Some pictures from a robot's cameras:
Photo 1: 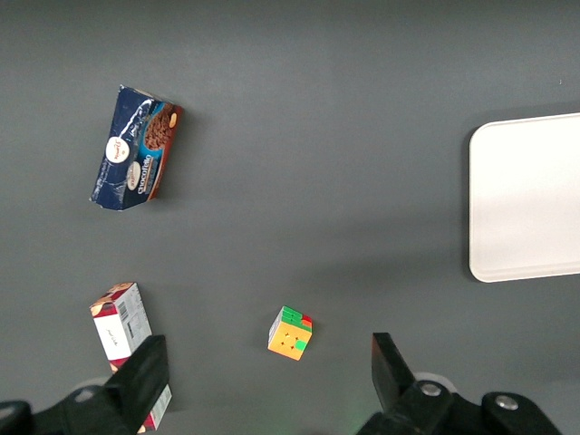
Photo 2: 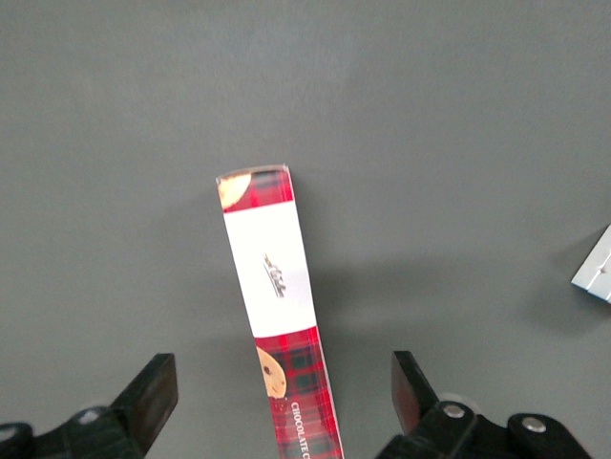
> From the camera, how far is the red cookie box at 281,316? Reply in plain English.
Maybe 8.6 inches.
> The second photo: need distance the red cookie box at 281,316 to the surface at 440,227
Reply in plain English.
Just about 6.1 inches.
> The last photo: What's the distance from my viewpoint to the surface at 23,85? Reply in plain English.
Estimated at 10.6 inches.
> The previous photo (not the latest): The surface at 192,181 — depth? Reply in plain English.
The depth is 22.4 inches.
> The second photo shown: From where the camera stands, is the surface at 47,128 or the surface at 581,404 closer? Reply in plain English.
Should be the surface at 47,128.
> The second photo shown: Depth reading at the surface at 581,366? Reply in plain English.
That's 12.7 inches.
